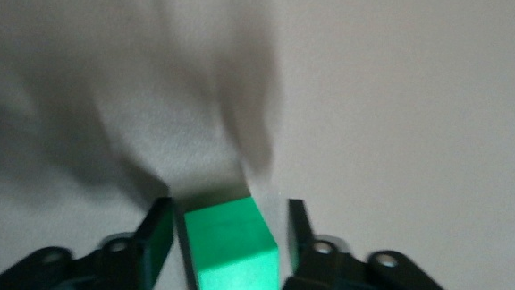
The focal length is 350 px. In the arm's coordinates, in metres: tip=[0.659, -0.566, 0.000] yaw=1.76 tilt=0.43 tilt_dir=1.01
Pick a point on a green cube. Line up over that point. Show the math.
Green cube: at (230, 256)
Spot straight below the gripper: (230, 231)
Gap right in the picture ≈ -0.007 m
Gap up in the picture ≈ 0.012 m, ignoring height (the point only appears below the landing spot because of the viewpoint)
Picture right, in the arm's axes = (cos(yaw), sin(yaw)) = (cos(1.76), sin(1.76)) = (-0.188, 0.982)
Picture up, in the arm's axes = (-sin(yaw), cos(yaw)) = (-0.982, -0.188)
Move = gap right × picture right + gap up × picture up = -0.007 × (-0.188, 0.982) + 0.012 × (-0.982, -0.188) = (-0.010, -0.009) m
New position = tip + move = (0.659, -0.566) + (-0.010, -0.009) = (0.649, -0.575) m
Distance to move = √((-0.010)² + (-0.009)²) = 0.013 m
Already lined up (within 0.02 m)? 0.013 < 0.02, so yes
